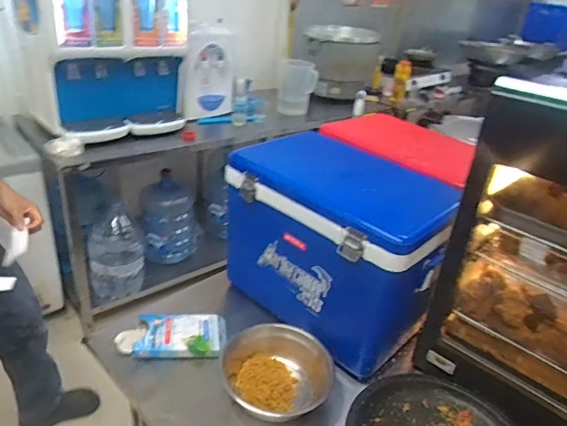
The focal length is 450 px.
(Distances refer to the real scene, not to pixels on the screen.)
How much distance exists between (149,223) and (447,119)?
4.787ft

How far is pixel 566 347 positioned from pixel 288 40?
237.9 cm

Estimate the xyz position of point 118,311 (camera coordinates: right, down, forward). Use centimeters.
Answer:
(-79.4, 47.3, 217.5)

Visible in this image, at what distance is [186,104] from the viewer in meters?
2.18

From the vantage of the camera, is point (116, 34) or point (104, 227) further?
point (104, 227)

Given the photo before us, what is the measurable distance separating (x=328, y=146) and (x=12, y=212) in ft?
2.77

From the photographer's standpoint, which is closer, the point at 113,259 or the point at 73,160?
the point at 73,160

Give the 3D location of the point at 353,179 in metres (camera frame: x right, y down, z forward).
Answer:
(0.164, -0.079, 1.065)

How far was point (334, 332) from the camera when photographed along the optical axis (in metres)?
1.00

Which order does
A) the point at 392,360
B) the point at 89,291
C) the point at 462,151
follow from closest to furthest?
1. the point at 392,360
2. the point at 462,151
3. the point at 89,291

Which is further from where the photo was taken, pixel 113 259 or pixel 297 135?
pixel 113 259

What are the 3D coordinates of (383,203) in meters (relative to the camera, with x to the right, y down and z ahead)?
(0.223, -0.021, 1.013)

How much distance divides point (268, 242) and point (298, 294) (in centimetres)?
13.8

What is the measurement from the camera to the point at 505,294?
939mm

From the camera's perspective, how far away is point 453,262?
921 millimetres

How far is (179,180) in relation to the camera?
2367mm

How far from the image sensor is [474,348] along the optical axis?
36.90 inches

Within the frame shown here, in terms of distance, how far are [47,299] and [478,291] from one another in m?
1.81

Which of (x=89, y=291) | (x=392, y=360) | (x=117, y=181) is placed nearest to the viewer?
(x=392, y=360)

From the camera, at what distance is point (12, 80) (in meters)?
2.05

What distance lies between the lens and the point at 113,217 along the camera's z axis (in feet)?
6.54

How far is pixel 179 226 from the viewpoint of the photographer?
91.47 inches

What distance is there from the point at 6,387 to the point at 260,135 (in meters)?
1.53
